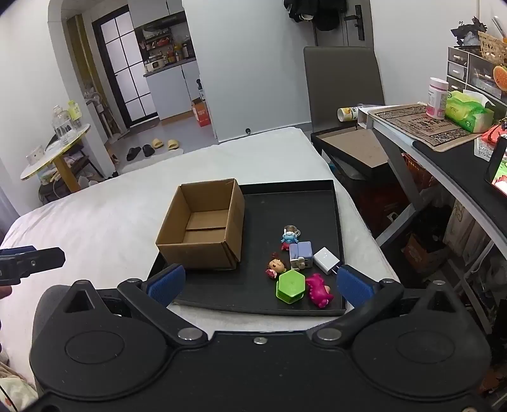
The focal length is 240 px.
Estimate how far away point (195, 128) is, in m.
2.431
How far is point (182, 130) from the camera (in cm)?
250.2
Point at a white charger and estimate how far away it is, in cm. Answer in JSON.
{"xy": [326, 258], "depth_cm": 44.8}
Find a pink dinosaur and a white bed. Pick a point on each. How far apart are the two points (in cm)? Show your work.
Pink dinosaur: at (320, 290), depth ~ 39.0 cm
White bed: at (95, 222), depth ~ 71.7 cm
Gap in the image plane ~ 72.0 cm
Depth gap = 71.7 - 39.0 = 32.7 cm
Total distance = sqrt(gap in the image plane**2 + depth gap**2) = sqrt(72.0**2 + 32.7**2) = 79.1 cm
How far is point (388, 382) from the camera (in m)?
0.035
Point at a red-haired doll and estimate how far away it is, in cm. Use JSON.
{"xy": [275, 266], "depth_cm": 44.5}
